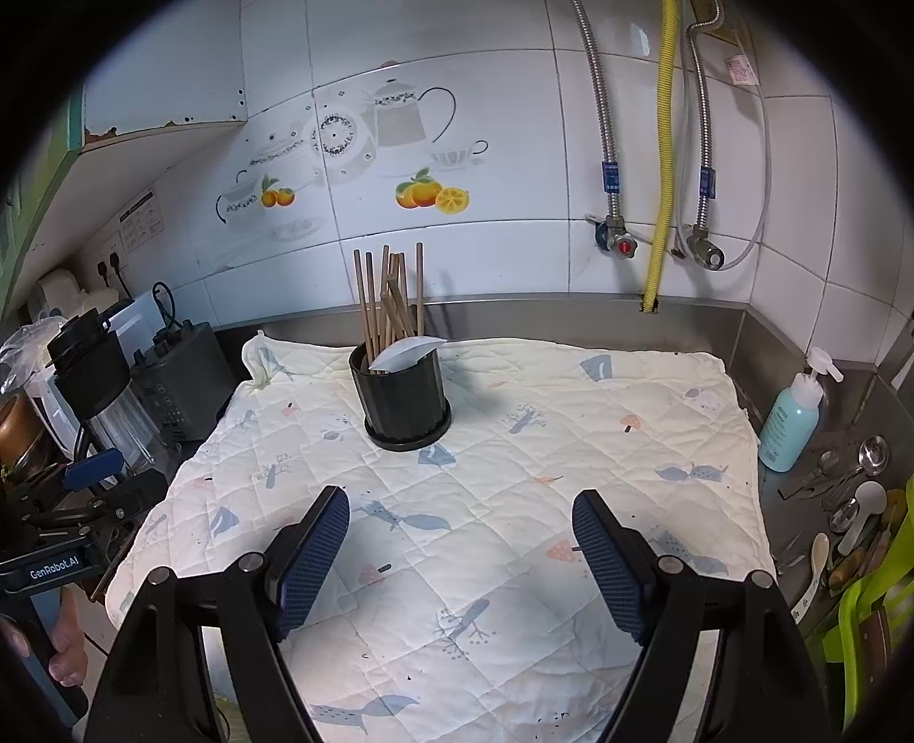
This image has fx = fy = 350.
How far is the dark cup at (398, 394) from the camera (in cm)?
40.9
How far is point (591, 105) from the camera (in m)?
0.309
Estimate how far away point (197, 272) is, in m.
0.519
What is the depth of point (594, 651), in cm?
20.7
